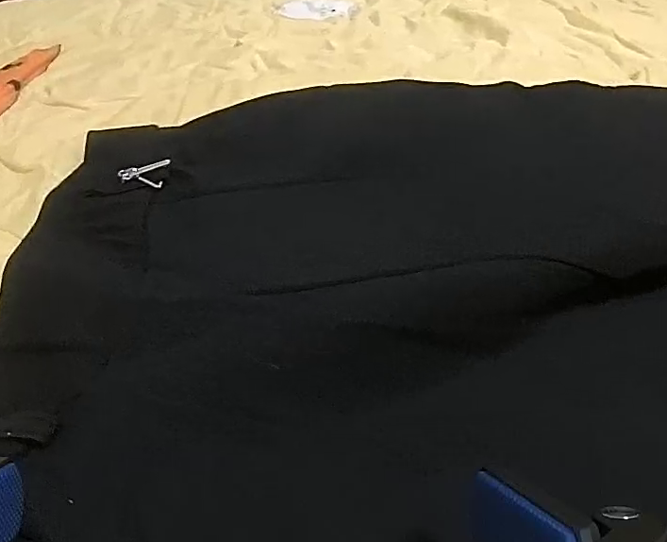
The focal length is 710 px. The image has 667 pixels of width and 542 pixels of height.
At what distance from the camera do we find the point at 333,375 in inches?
8.34

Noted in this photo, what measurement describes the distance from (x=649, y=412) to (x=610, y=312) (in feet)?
0.14

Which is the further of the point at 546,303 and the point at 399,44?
the point at 399,44

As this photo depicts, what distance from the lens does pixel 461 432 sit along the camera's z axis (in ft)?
0.64

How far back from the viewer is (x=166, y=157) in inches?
12.37

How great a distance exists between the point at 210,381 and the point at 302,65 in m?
0.31

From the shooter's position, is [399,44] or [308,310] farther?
[399,44]

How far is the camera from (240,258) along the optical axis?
0.830 feet

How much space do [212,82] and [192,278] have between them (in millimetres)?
240

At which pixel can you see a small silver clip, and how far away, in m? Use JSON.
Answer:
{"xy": [142, 174], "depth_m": 0.303}

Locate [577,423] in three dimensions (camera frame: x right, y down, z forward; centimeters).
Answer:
(7.3, 4.4, 19.3)

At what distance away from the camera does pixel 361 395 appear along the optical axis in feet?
0.68

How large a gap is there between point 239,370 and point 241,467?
0.03 meters

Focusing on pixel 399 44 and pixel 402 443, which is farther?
pixel 399 44

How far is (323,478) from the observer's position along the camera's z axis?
0.611 feet

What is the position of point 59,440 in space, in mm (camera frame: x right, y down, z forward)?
(-81, 50, 192)

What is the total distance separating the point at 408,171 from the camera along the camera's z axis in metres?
0.29

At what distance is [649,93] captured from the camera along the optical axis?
348 mm
